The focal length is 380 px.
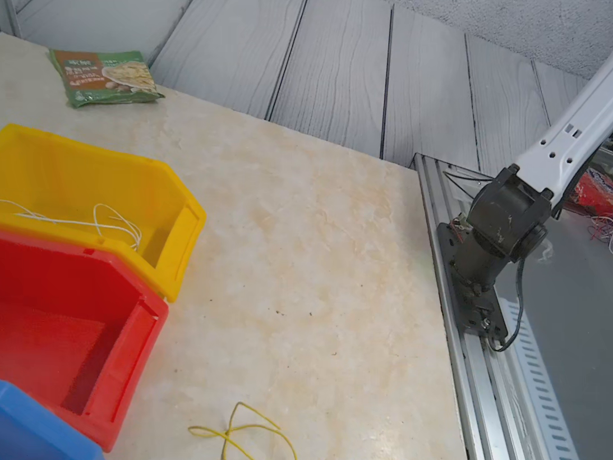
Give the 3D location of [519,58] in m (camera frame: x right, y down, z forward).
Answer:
(0.382, -0.281, 0.672)

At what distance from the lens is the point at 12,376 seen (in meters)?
0.293

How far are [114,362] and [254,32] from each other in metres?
0.557

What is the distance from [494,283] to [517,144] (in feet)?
1.263

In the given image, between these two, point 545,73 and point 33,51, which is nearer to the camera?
point 33,51

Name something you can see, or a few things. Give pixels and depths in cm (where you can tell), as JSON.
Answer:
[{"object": "pale cable", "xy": [75, 223]}, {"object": "yellow bin", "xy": [52, 142], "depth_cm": 38.1}]

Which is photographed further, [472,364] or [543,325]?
[543,325]

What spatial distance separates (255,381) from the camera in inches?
13.15

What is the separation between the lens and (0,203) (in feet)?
1.207

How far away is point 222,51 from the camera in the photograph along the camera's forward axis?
68.6cm

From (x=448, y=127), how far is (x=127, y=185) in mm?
579

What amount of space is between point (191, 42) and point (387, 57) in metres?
0.330

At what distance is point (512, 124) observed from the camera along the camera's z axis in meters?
0.724

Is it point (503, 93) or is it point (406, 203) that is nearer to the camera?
point (406, 203)

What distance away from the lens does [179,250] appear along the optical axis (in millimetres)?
370

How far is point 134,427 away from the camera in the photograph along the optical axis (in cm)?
28.7

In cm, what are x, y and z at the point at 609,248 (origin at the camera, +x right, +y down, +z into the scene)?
(58.8, 3.3, 67.7)

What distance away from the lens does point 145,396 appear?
12.02 inches
